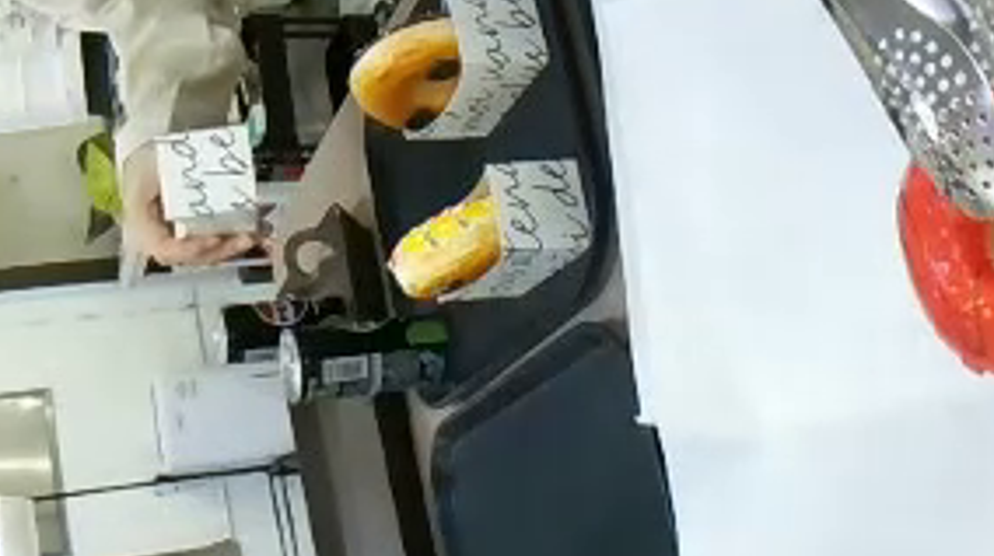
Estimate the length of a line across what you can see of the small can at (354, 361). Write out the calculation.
True span: about 11.6 cm
Endpoints: (281, 366), (445, 355)
Apparent span = sqrt((445 - 281)^2 + (366 - 355)^2) = 164 px
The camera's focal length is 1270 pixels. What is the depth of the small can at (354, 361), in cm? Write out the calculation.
Distance from the camera = focal length * true span / apparent span = 1270 * 11.6 / 164 = 89.8 cm
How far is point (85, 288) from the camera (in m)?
4.37
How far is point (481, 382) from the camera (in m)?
0.84
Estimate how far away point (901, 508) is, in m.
0.46
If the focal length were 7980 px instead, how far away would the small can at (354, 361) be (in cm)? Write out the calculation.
Distance from the camera = focal length * true span / apparent span = 7980 * 11.6 / 164 = 564.4 cm
